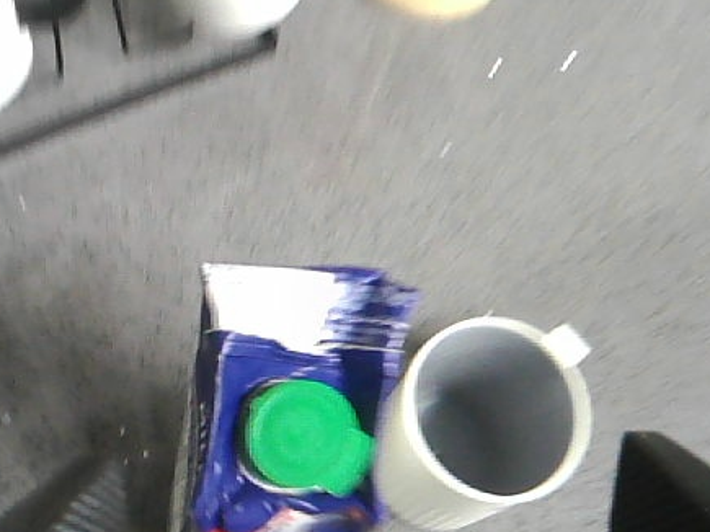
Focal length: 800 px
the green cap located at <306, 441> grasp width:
3.8 cm
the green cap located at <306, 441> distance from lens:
22.8 cm
